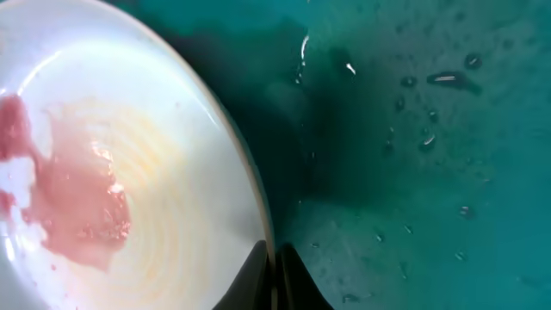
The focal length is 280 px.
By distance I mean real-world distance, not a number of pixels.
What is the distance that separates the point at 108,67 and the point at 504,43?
0.505ft

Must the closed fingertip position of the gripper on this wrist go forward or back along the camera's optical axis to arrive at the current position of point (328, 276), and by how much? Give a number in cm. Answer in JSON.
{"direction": "forward", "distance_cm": 3.2}

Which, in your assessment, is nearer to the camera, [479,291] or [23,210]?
[479,291]

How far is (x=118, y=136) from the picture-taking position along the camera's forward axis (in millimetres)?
121

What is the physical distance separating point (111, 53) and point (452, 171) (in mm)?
148

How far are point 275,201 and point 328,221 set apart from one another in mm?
25

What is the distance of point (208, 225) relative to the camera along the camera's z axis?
0.364 feet

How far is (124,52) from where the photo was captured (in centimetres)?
11.7

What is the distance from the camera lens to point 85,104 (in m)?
0.126

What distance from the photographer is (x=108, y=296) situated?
0.131 metres

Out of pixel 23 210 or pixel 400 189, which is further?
pixel 23 210

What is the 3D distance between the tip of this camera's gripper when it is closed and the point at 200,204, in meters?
0.036

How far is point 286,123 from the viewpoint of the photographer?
12.0 centimetres

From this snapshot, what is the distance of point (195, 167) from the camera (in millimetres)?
111

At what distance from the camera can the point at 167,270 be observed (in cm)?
11.9

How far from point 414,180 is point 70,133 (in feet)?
0.505

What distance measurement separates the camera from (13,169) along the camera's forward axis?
14.3cm

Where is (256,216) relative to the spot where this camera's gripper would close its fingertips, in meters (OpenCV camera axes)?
(-0.006, -0.011, 0.009)

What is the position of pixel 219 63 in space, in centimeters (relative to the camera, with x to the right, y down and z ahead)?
(-2.3, -4.0, 12.3)

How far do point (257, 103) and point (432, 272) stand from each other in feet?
0.335

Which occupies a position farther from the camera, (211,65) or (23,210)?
(23,210)

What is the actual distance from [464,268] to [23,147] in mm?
212

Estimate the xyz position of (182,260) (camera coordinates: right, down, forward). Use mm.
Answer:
(-38, 45, 116)

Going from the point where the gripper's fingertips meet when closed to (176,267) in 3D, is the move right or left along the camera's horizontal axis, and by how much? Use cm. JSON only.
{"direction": "left", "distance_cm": 4.1}

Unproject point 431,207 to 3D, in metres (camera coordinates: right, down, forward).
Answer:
(0.064, 0.021, 0.111)
